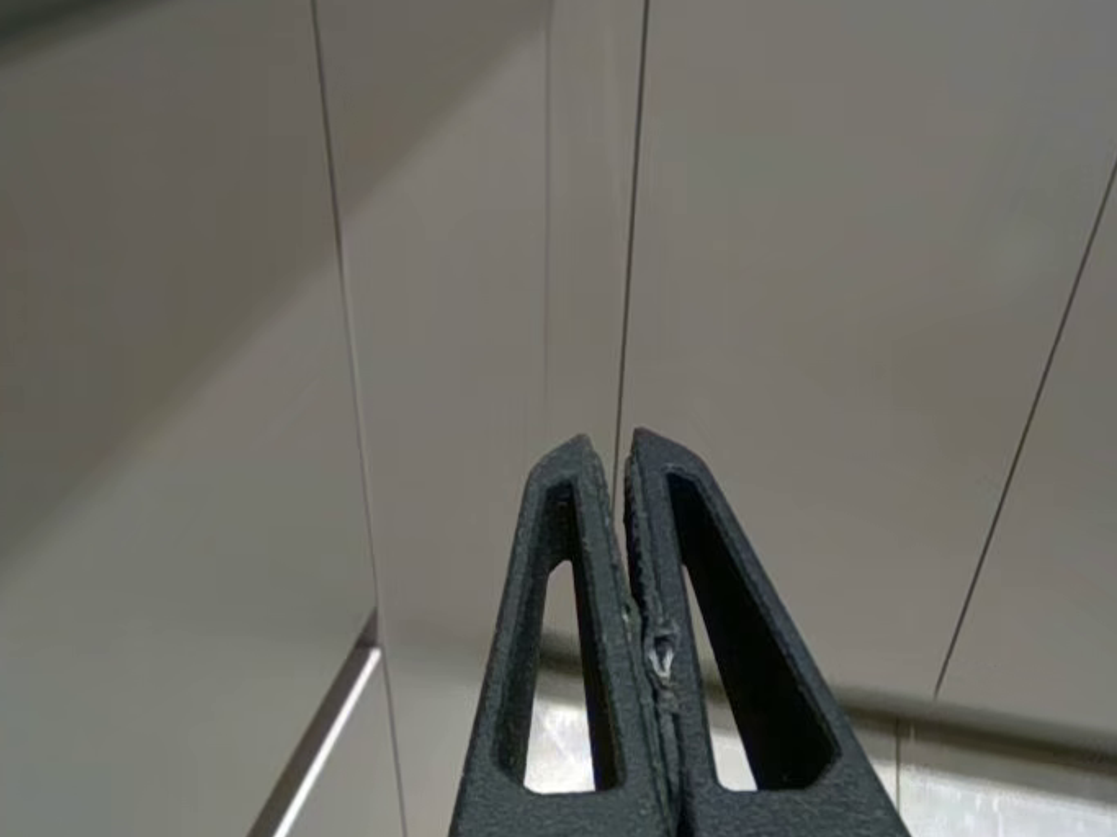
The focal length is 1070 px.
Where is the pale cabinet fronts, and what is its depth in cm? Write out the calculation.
Position in the image: (825, 254)
Edge pixels: (634, 174), (1062, 319)
Span in the image = √((1062 - 634)² + (319 - 174)²) = 452 px
Real span ≈ 32.3 cm
Distance from the camera = focal length · real span / span in the image = 1070 · 32.3 / 452 = 76.5 cm
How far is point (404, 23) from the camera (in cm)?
47.4
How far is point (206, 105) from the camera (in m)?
0.339
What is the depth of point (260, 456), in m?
0.421
